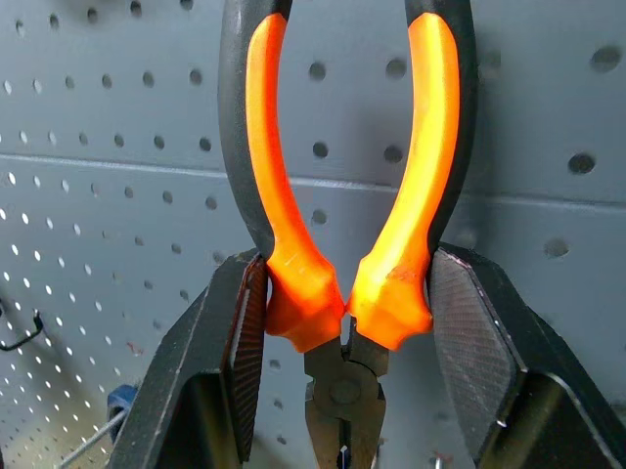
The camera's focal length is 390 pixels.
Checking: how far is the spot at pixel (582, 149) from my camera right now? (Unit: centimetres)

10.7

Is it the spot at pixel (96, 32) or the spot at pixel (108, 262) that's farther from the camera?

spot at pixel (108, 262)

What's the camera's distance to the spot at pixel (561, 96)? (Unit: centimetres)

10.4

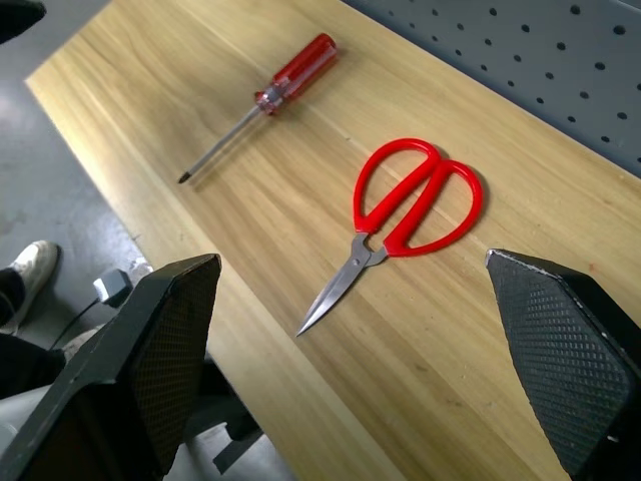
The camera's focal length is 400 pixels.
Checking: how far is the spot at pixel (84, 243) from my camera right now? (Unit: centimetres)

124.1

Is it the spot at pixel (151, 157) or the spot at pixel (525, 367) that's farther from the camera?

spot at pixel (151, 157)

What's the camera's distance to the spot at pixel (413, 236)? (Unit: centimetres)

27.8

